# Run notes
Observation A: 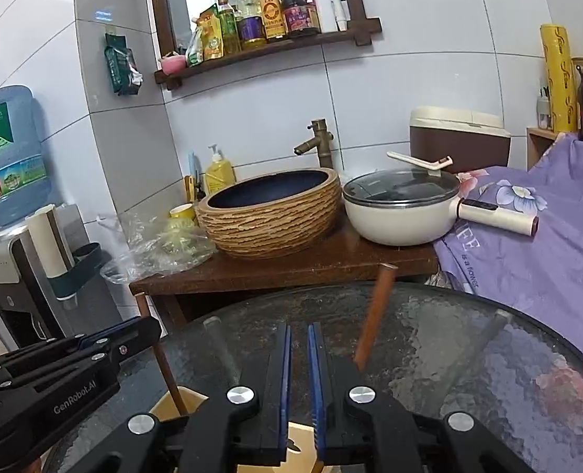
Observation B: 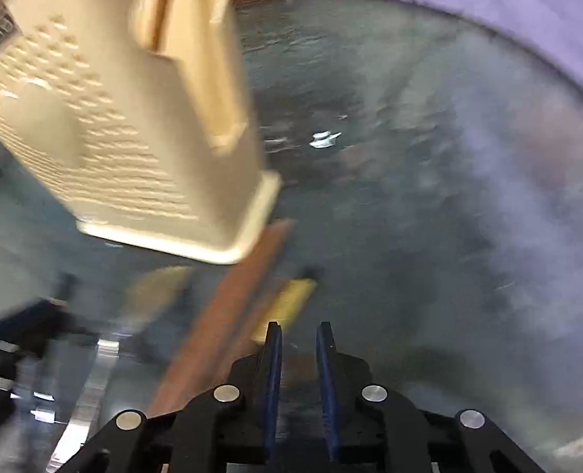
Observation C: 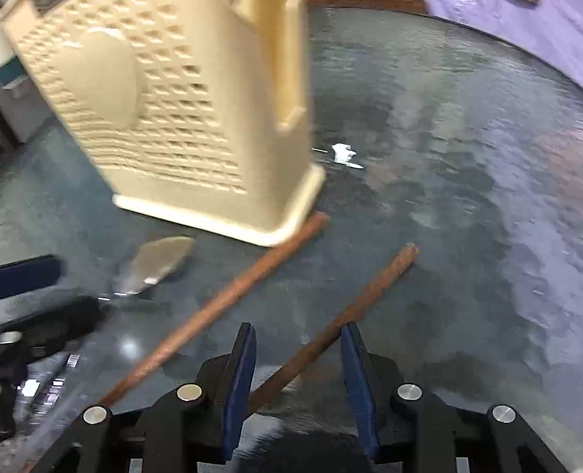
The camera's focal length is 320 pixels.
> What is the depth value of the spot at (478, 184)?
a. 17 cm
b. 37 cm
a. 17 cm
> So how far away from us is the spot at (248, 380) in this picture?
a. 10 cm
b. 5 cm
a. 10 cm
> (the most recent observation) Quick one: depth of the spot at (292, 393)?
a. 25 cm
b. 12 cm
b. 12 cm
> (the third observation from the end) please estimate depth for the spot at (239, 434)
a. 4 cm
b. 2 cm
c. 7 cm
c. 7 cm
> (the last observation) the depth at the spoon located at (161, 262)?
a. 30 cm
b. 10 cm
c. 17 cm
c. 17 cm
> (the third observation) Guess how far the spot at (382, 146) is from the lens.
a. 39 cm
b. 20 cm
b. 20 cm
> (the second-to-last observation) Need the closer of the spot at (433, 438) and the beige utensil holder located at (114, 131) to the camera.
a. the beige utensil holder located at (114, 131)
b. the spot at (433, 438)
b. the spot at (433, 438)
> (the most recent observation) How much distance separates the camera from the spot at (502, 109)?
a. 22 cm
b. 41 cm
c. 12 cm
a. 22 cm
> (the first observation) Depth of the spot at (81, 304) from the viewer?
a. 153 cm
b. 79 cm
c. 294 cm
b. 79 cm
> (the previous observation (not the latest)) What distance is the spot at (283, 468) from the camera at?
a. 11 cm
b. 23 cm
a. 11 cm
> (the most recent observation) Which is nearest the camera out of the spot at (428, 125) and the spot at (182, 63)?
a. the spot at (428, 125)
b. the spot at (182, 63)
b. the spot at (182, 63)
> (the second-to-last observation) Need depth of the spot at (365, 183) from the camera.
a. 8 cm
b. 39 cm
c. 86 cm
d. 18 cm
d. 18 cm
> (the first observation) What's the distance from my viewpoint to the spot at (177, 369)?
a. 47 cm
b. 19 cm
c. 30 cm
a. 47 cm
